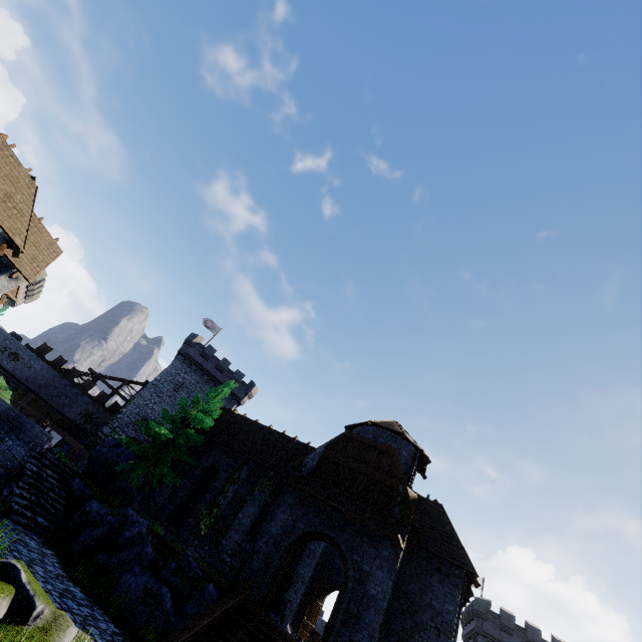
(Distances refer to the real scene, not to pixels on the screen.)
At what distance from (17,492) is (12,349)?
30.3 metres

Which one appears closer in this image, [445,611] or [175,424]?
[445,611]

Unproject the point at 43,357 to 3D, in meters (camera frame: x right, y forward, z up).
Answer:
(-30.94, 35.81, -4.08)

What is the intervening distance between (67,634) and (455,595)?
16.1m

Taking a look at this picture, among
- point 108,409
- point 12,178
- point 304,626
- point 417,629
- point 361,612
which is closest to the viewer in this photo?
point 361,612

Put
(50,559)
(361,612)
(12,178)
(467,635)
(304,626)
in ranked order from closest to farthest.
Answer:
(50,559), (361,612), (12,178), (304,626), (467,635)

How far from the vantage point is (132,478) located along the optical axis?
61.0 ft

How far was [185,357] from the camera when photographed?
41656mm

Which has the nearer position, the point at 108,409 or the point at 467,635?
the point at 108,409

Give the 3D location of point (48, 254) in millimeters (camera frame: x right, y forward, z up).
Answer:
(-18043, 21266, 4419)

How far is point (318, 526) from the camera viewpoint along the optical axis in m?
15.5

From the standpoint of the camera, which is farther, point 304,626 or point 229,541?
point 304,626

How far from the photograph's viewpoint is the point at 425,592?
50.6ft

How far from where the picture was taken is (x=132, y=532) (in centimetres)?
1259

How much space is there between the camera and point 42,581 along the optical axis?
849cm

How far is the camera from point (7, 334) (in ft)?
111

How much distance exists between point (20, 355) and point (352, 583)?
39.7 m

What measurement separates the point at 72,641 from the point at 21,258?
67.9 ft

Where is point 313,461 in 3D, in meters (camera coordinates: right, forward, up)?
(-0.42, 17.89, -7.86)

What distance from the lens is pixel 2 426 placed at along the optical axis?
15055mm

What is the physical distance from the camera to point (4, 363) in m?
33.1

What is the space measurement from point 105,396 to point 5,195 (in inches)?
1113

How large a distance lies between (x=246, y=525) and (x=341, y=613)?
768 centimetres
